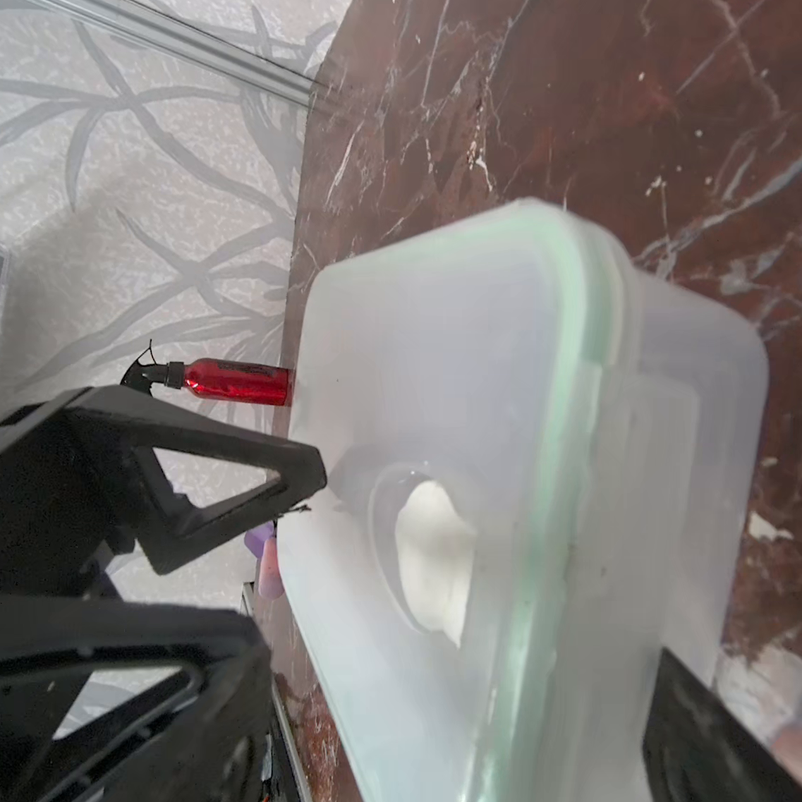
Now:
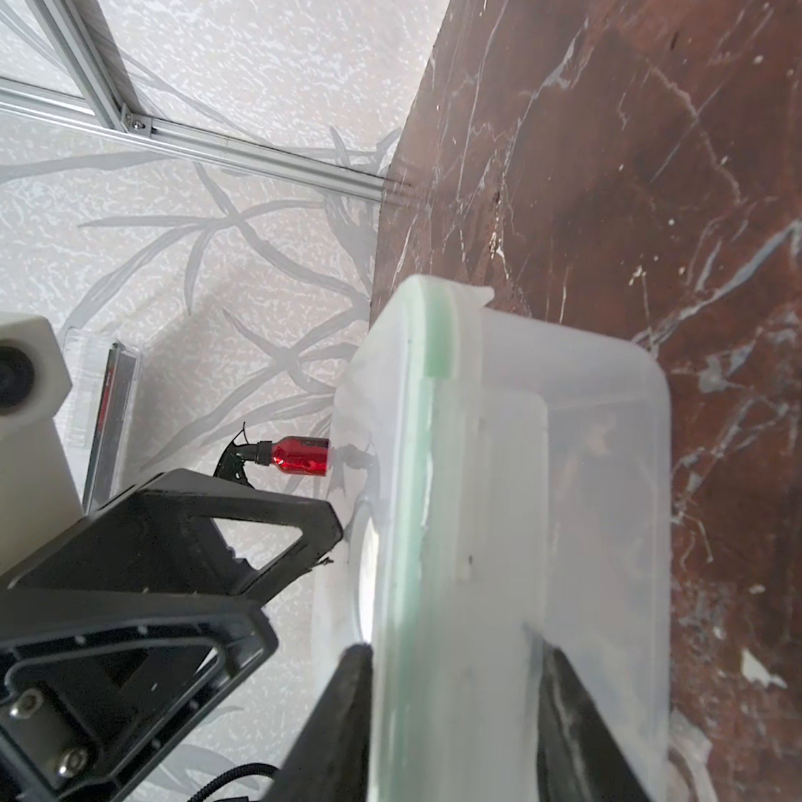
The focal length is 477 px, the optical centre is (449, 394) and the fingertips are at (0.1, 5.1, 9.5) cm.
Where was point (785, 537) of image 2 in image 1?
out of view
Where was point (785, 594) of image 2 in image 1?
[798, 463]
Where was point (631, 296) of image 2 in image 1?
[647, 206]
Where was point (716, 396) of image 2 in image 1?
[738, 298]
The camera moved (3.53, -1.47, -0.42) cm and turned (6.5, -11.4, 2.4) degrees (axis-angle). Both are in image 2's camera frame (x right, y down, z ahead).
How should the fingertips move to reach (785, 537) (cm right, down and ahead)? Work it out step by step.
Same point in image 1: out of view, so can't triangulate
Depth by eye ~ 9.6 cm
Right of the camera ~ 6.8 cm
Down from the camera ~ 2.7 cm
From the fingertips = (right, down, depth) - fingertips = (6.8, 2.7, 9.6) - (0.1, 5.1, 9.5) = (6.7, -2.4, 0.1) cm
Would the fingertips close on that exact spot? no
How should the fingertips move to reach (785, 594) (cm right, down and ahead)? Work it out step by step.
Same point in image 1: (798, 463)
Lens distortion: small
With the camera's turn undone = (798, 463) rotated by (-6.5, 11.4, -2.4) degrees = (988, 519)
Shift in x = 988 - 785 = 203 px
Pixels from centre = 988 - 449 = 539 px
Depth = (focal length * move right - pixels from centre * move ahead) / shift = (477 * 3.53 - 539 * (-0.42)) / 203 = (1683.81 - (-226.38)) / 203 = 1910.19 / 203 = 9.4 cm
Right of the camera ~ 6.7 cm
Down from the camera ~ 3.7 cm
From the fingertips = (right, down, depth) - fingertips = (6.7, 3.7, 9.4) - (0.1, 5.1, 9.5) = (6.6, -1.4, -0.1) cm
Would the fingertips close on that exact spot? no
